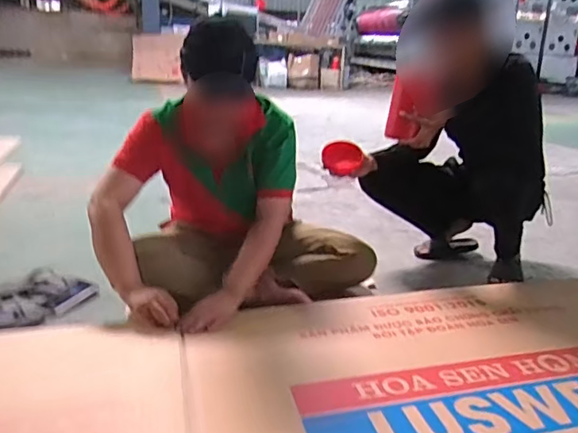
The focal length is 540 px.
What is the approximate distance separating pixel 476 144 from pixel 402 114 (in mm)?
306

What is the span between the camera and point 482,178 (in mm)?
1644

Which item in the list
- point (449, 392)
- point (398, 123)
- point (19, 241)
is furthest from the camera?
point (19, 241)

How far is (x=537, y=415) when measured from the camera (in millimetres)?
908

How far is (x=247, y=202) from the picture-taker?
1417mm

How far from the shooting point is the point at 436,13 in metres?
1.553

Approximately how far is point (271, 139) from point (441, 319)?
59.6 centimetres

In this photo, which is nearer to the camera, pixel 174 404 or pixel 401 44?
pixel 174 404

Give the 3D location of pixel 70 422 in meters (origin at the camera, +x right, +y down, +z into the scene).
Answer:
(-0.344, 0.326, 0.876)

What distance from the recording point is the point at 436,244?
6.146 ft

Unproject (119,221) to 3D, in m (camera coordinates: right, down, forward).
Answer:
(-0.395, 0.012, 1.291)

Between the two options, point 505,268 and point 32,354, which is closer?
point 32,354

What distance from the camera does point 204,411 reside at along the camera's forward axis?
913 mm

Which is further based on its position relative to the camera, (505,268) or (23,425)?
(505,268)

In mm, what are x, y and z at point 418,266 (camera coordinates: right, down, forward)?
(455, 177, 1860)

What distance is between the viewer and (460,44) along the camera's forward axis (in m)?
1.506

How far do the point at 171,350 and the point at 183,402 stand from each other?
0.570 ft

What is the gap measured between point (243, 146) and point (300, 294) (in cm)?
40.3

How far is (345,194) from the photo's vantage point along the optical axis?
100.05 inches

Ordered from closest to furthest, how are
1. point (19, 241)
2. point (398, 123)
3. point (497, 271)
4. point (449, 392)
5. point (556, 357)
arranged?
point (449, 392), point (556, 357), point (398, 123), point (497, 271), point (19, 241)

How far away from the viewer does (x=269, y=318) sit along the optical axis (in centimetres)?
122.3

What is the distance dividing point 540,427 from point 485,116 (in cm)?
95.4

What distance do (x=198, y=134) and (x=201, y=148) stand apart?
0.040 meters
